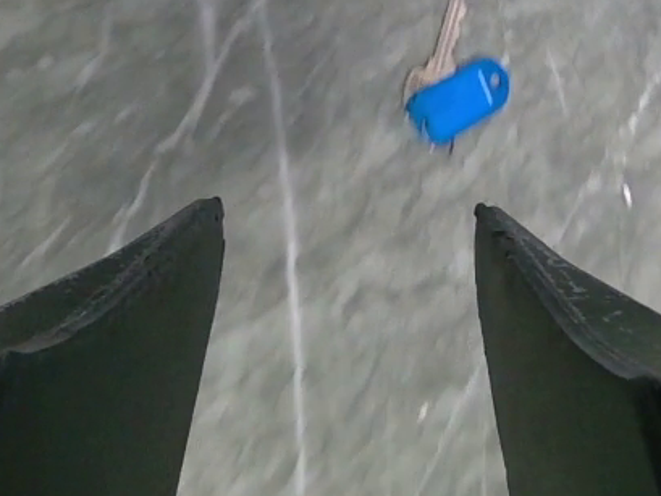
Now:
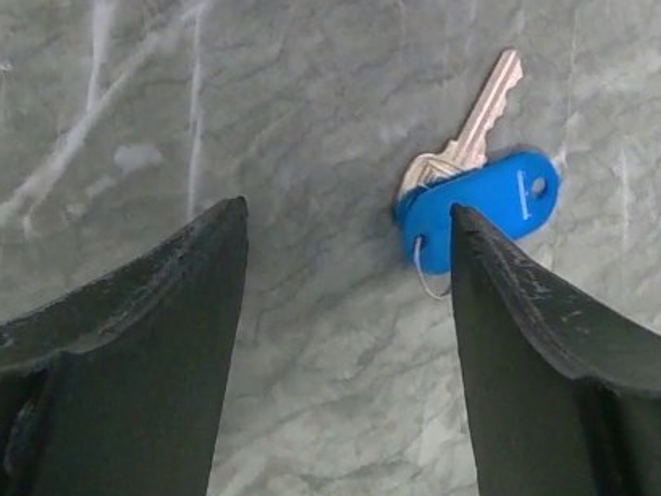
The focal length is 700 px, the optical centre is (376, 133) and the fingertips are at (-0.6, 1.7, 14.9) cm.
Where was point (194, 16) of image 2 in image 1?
[259, 7]
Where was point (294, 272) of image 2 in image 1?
[350, 155]
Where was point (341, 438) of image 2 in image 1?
[403, 264]
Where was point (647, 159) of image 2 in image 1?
[567, 53]
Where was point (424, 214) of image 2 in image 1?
[423, 105]
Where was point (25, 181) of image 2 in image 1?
[183, 119]
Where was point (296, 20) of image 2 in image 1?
out of view
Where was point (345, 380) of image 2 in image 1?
[397, 223]
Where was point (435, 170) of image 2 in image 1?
[423, 80]
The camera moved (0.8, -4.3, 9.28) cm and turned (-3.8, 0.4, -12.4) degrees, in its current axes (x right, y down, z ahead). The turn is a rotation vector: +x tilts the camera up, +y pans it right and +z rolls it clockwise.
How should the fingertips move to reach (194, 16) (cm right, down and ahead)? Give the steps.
Match in image 1: (259, 7)
Lens distortion: small
Corrected for the turn = (259, 7) rotated by (3.8, -0.4, 12.4) degrees = (288, -65)
Parallax in x = 288 - 194 = 94 px
Pixels from centre = 288 - 376 = -88 px
Depth = (focal length * move right - pixels from centre * move ahead) / parallax = (700 * 0.8 - (-88) * 9.28) / 94 = (560 - (-816.64)) / 94 = 1376.64 / 94 = 14.6 cm
Right of the camera = (x - centre x) * depth / focal length = (194 - 376) * 14.6 / 700 = -3.8 cm
Down from the camera = (y - centre y) * depth / focal length = (16 - 133) * 14.6 / 700 = -2.4 cm
From the fingertips = (right, down, depth) - fingertips = (-3.8, -2.4, 14.6) - (-0.6, 1.7, 14.9) = (-3.2, -4.1, -0.3) cm
Between the fingers? no
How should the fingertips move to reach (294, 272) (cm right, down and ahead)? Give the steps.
Match in image 1: (350, 155)
Lens distortion: small
Corrected for the turn = (350, 155) rotated by (3.8, -0.4, 12.4) degrees = (346, 102)
Parallax in y = 102 - 272 = -170 px
Pixels from centre = 102 - 133 = -31 px
Depth = (focal length * move down - pixels from centre * move ahead) / parallax = (700 * (-4.3) - (-31) * 9.28) / (-170) = (-3010 - (-287.68)) / (-170) = -2722.32 / (-170) = 16.0 cm
Right of the camera = (x - centre x) * depth / focal length = (294 - 376) * 16.0 / 700 = -1.9 cm
Down from the camera = (y - centre y) * depth / focal length = (272 - 133) * 16.0 / 700 = 3.2 cm
From the fingertips = (right, down, depth) - fingertips = (-1.9, 3.2, 16.0) - (-0.6, 1.7, 14.9) = (-1.3, 1.5, 1.1) cm
Between the fingers? maybe
